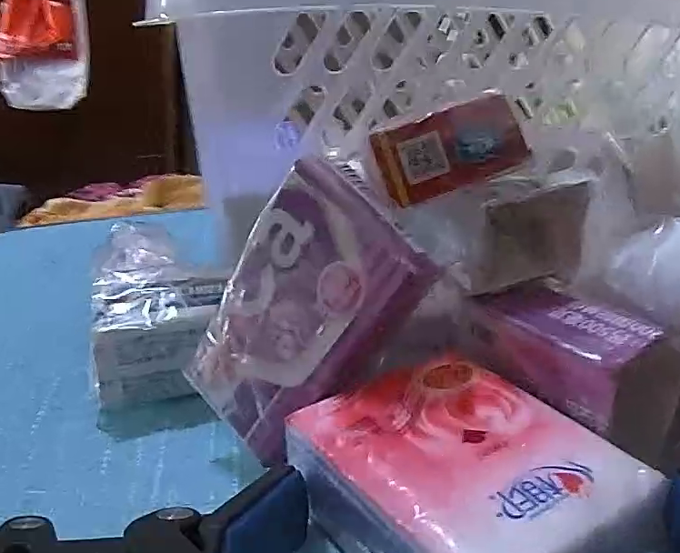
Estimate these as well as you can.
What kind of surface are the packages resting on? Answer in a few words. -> A light blue tabletop
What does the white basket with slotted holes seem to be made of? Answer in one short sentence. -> It seems to be made of plastic.
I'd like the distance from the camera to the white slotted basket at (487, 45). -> 223 mm
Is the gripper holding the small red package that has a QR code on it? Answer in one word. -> No
